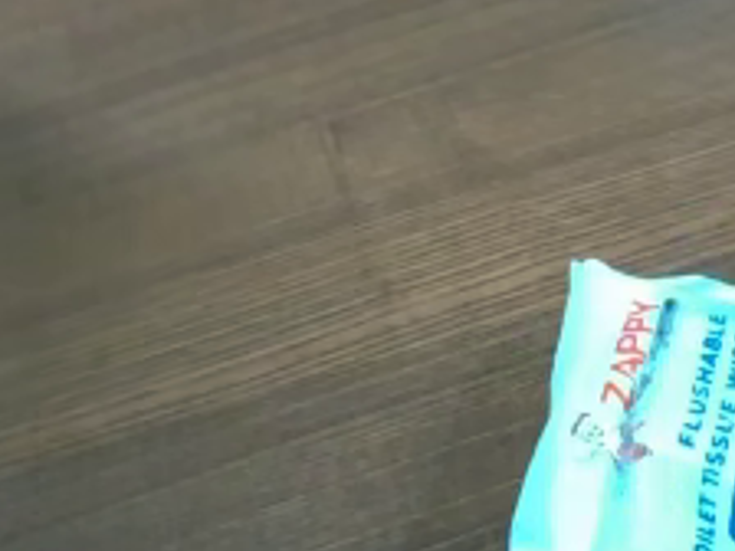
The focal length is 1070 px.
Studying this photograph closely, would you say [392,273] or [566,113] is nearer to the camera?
[392,273]

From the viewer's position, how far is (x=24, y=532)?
0.25 m

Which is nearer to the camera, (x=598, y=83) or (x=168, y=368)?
(x=168, y=368)

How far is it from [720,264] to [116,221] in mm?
173

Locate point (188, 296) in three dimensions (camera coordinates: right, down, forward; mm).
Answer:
(-48, 6, 294)

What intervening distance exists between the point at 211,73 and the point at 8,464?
0.16 metres

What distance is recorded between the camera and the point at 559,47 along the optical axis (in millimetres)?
347

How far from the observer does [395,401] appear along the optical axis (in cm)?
25.4

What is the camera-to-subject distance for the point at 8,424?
0.27m

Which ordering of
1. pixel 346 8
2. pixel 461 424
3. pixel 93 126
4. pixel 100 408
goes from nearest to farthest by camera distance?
pixel 461 424 < pixel 100 408 < pixel 93 126 < pixel 346 8

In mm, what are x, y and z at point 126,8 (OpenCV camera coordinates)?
(-87, -97, 412)

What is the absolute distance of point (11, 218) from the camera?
1.094 ft

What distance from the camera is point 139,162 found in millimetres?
342

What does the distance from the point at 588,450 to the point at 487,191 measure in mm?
122

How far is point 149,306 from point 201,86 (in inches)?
3.98

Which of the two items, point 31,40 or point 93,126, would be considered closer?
point 93,126

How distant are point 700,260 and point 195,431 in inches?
5.27

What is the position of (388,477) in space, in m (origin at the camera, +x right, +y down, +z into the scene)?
(0.005, 0.046, 0.239)

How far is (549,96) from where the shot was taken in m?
0.33

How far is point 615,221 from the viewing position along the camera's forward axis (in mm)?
286

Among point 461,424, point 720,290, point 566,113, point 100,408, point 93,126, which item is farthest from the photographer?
point 93,126

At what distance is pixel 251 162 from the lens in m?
0.33

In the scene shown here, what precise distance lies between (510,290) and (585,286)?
0.06 meters
